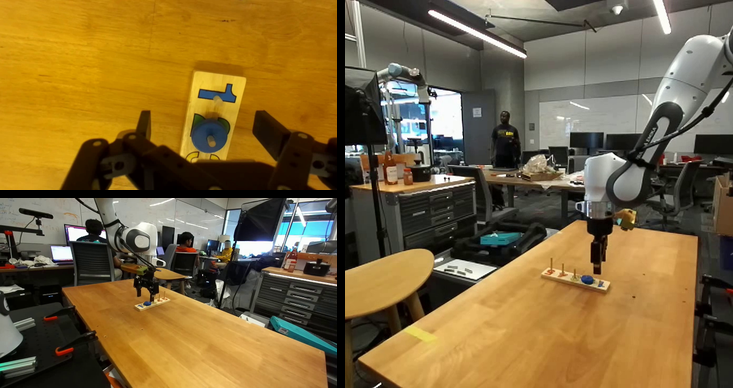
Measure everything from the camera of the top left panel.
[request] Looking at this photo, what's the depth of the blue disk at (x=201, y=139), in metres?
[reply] Depth: 0.212 m.
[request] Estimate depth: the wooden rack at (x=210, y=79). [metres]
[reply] The camera is 0.203 m from the wooden rack at (x=210, y=79).
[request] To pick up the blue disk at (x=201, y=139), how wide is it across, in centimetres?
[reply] It's about 3.9 cm across.
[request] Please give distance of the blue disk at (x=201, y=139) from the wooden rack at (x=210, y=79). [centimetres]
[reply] ~6.6 cm
